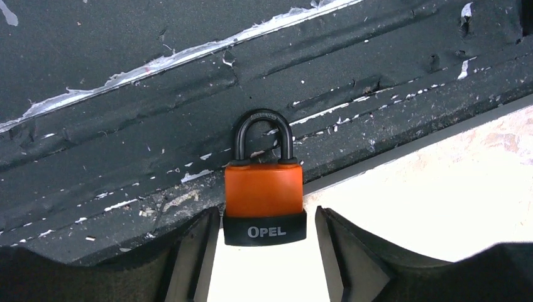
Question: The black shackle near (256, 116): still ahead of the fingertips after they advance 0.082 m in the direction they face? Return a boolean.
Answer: False

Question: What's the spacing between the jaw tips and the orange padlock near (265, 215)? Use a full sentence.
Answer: The orange padlock near (265, 215) sits 0.008 m from the gripper's fingertips.

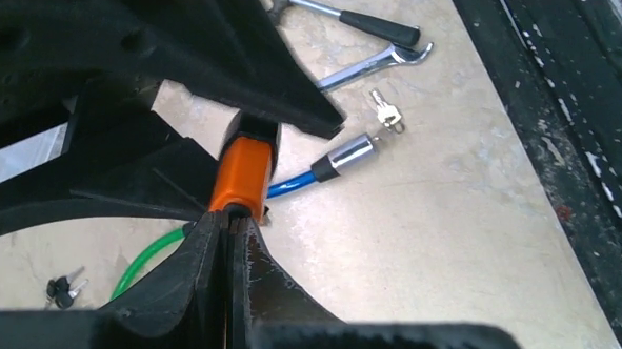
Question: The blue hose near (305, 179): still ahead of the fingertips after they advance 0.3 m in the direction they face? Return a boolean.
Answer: False

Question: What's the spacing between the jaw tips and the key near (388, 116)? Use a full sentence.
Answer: The key near (388, 116) sits 0.301 m from the gripper's fingertips.

